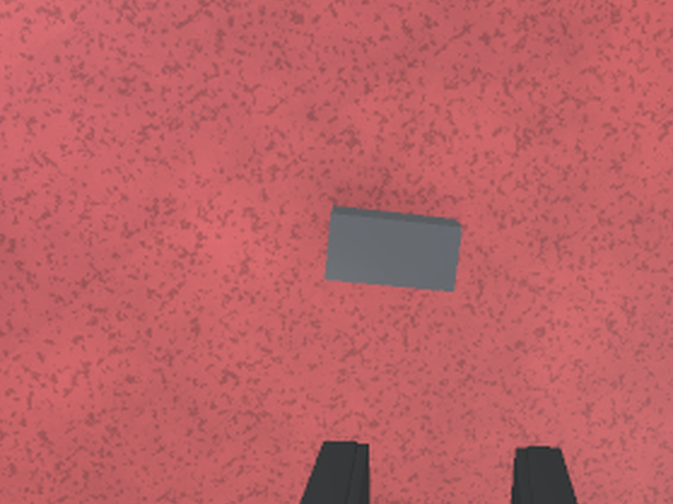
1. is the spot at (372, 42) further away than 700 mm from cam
no
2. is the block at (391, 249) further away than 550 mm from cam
no
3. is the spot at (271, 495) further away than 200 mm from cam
yes
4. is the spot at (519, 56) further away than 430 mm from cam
no
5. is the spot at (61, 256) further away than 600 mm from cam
no
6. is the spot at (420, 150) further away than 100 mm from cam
yes
